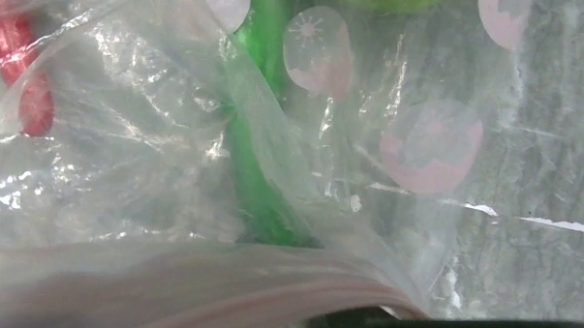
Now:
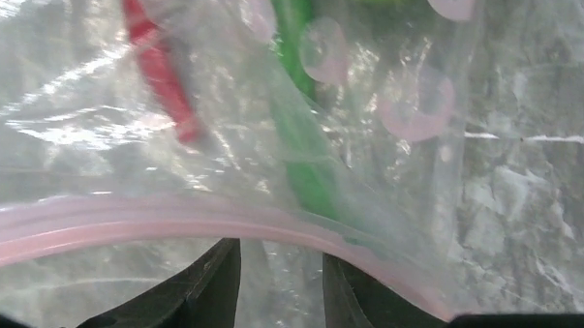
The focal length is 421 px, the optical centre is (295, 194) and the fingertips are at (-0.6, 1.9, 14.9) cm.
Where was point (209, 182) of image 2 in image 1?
[25, 197]
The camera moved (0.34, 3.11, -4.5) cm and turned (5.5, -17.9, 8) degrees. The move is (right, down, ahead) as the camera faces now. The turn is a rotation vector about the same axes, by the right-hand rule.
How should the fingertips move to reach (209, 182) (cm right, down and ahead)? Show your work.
Match in image 1: (25, 197)
Lens distortion: small
With the camera's turn undone = (25, 197) rotated by (-5.5, 17.9, -8) degrees = (187, 259)
Disparity in y = 259 - 182 = 77 px
Pixels from centre = 259 - 194 = 65 px
Depth = (focal length · move down - pixels from centre · move ahead) / disparity = (421 · 3.11 - 65 · (-4.5)) / 77 = (1309.31 - (-292.5)) / 77 = 1601.81 / 77 = 20.8 cm
Right of the camera = (x - centre x) · depth / focal length = (209 - 295) · 20.8 / 421 = -4.2 cm
Down from the camera = (y - centre y) · depth / focal length = (182 - 194) · 20.8 / 421 = -0.6 cm
Offset = (right, down, depth) - fingertips = (-4.2, -0.6, 20.8) - (-0.6, 1.9, 14.9) = (-3.6, -2.5, 5.9) cm
Between the fingers? no
